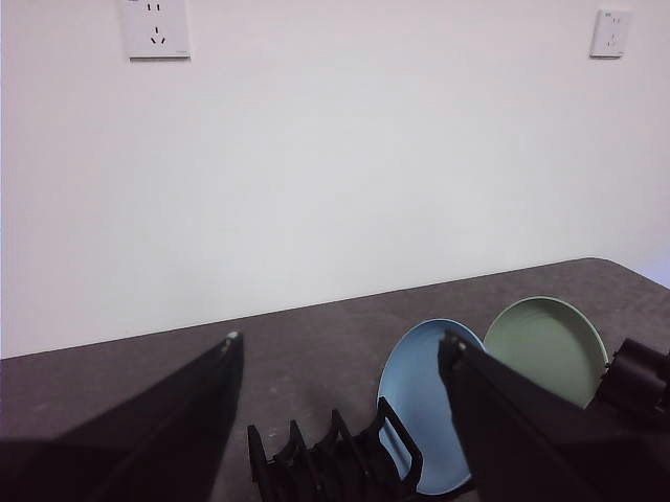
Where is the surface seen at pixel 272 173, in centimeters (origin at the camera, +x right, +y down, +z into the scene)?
(-12.3, -13.8, 82.9)

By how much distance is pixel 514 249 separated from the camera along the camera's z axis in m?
1.084

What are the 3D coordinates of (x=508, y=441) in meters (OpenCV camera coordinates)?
(0.032, 0.037, 0.093)

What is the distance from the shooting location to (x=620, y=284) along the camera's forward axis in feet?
3.410

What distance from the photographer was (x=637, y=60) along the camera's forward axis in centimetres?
97.0

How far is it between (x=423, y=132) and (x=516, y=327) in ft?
1.334

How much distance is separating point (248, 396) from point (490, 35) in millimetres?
743

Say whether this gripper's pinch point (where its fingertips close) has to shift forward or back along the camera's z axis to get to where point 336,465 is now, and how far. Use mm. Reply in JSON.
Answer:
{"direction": "forward", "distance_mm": 441}

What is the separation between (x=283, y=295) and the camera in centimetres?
93.8

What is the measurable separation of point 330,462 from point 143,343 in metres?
0.435

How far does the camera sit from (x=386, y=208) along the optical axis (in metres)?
0.933

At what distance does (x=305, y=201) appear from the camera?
2.855 feet

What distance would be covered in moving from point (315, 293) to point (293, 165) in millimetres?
270

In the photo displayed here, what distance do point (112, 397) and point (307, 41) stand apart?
2.052ft

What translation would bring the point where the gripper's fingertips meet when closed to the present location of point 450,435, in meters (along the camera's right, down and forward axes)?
(0.126, 0.188, 0.425)

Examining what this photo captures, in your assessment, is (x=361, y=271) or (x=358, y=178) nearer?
(x=358, y=178)

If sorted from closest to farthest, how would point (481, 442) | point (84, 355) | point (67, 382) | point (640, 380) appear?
point (481, 442) → point (640, 380) → point (67, 382) → point (84, 355)

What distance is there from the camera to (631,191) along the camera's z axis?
1.113 metres

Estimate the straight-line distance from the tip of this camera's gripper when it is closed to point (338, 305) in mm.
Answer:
839

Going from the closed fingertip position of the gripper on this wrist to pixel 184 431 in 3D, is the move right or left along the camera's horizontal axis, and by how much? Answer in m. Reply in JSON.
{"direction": "left", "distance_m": 0.031}

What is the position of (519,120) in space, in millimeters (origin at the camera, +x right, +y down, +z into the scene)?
(349, -259, 943)

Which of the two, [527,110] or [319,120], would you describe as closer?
[319,120]

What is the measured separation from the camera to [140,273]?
82.4 cm

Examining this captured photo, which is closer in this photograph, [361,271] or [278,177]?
[278,177]

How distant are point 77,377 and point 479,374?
0.811m

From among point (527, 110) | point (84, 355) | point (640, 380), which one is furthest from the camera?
point (527, 110)

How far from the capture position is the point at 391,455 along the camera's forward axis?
596mm
